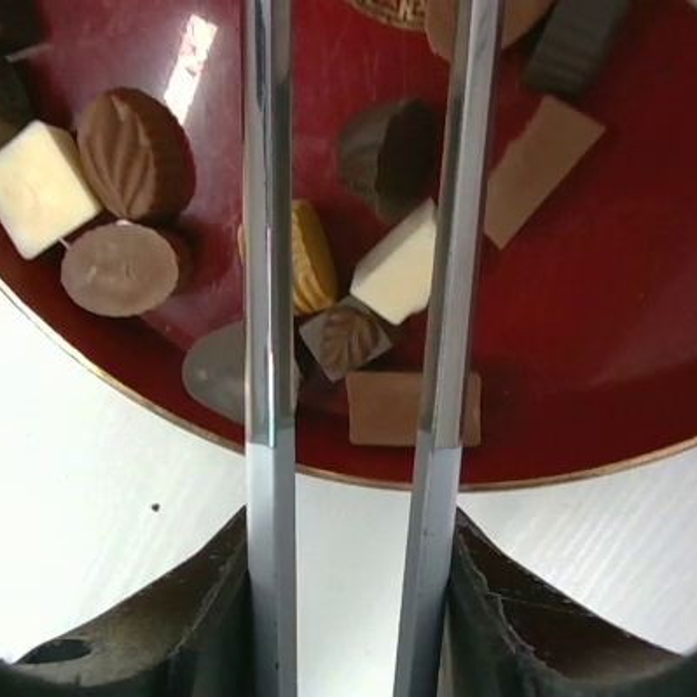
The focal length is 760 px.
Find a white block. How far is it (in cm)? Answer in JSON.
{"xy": [30, 175], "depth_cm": 20.0}
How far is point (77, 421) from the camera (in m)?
0.247
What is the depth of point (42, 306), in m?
0.208
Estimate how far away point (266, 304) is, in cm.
9.4
